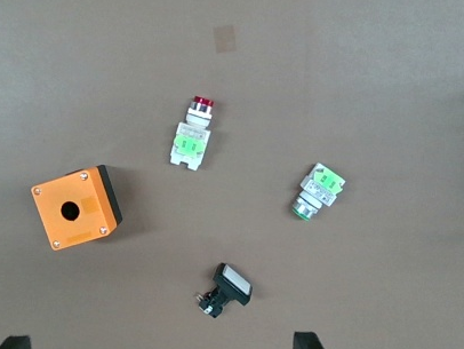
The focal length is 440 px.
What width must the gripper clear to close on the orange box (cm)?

8.6 centimeters.

